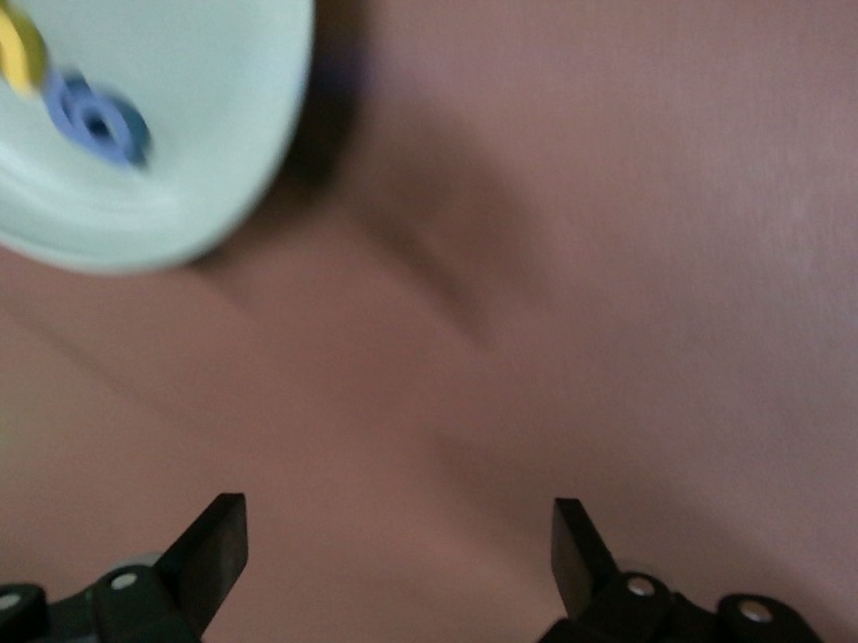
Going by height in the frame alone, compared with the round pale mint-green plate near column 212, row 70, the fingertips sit lower.
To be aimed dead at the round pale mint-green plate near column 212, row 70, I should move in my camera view up.
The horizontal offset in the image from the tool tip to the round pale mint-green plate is 0.063 m to the left.
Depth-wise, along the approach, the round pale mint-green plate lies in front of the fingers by 0.020 m.
